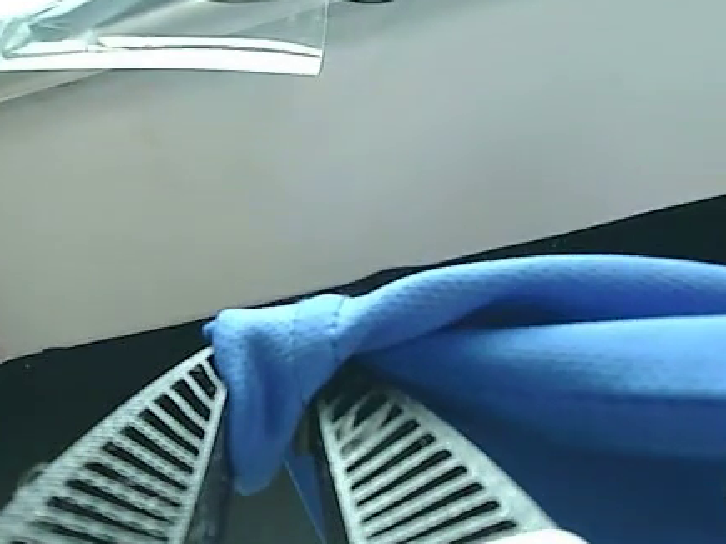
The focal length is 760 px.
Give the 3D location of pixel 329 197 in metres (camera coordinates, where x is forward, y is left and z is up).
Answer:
(0.719, 0.032, 0.071)

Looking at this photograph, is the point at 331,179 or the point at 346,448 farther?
the point at 331,179

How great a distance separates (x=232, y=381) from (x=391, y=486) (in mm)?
32

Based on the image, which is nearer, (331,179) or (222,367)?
(222,367)

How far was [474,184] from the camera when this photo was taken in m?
0.705

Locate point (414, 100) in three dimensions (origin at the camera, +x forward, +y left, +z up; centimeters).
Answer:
(66.5, -4.6, 15.1)

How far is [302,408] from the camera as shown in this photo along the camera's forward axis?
0.388 ft

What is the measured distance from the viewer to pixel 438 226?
2.394 ft

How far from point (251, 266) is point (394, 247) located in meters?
0.146

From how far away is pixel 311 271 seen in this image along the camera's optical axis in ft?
2.501

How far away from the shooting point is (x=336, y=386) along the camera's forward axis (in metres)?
0.120

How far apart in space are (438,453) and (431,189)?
620mm

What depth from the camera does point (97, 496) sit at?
3.59 inches

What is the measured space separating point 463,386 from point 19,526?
0.222ft

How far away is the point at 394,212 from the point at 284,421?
613 mm

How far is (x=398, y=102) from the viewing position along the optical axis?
66.6 cm

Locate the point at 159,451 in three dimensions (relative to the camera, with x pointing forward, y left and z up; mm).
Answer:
(100, 27, -23)

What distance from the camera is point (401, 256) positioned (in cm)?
75.0

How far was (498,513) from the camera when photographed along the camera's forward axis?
9.0 cm

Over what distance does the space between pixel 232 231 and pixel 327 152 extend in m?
0.128
